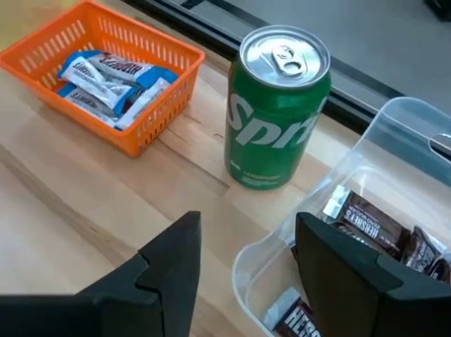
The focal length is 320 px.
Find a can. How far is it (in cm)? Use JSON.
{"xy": [277, 108], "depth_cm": 18.8}
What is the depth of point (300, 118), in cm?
19.5
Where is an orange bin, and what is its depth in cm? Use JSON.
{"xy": [100, 74], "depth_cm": 31.3}
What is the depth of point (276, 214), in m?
0.272
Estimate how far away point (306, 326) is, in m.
0.216
